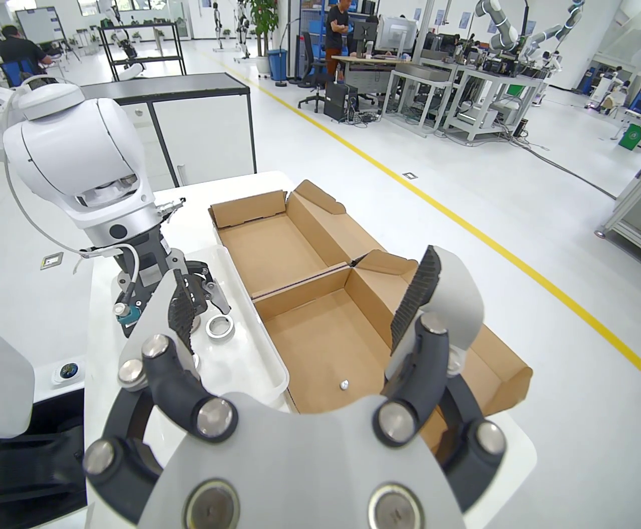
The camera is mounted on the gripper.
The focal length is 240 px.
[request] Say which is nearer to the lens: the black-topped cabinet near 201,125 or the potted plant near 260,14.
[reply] The nearer one is the black-topped cabinet.
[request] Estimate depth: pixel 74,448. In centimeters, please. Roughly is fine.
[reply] Somewhere near 57 cm.
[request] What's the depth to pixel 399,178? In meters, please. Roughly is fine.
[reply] 2.34 m or so.
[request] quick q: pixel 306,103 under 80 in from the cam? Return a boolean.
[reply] False
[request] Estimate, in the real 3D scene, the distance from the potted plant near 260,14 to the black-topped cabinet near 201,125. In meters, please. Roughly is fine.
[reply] Roughly 5.84 m.
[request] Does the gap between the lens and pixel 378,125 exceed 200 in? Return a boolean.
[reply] False
